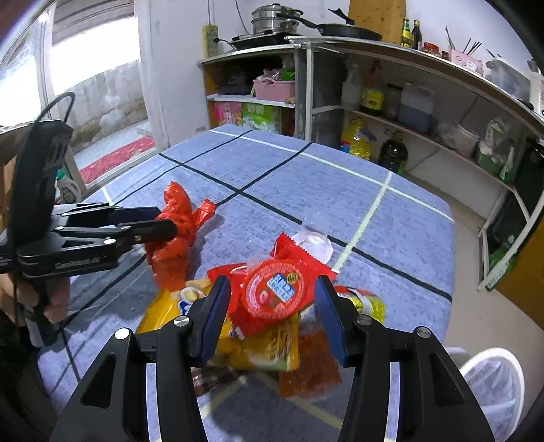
**Find the real distance, not the image one, between point [291, 383] and the red snack packet at pixel [272, 292].
(a) 0.141 metres
(b) 0.072 metres**
(b)

**Say the depth of the red snack packet at pixel [272, 292].
(a) 0.125 metres
(b) 0.198 metres**
(a)

**From this vantage point, how far off is point [300, 375]?
(a) 0.081 metres
(b) 0.124 metres**
(b)

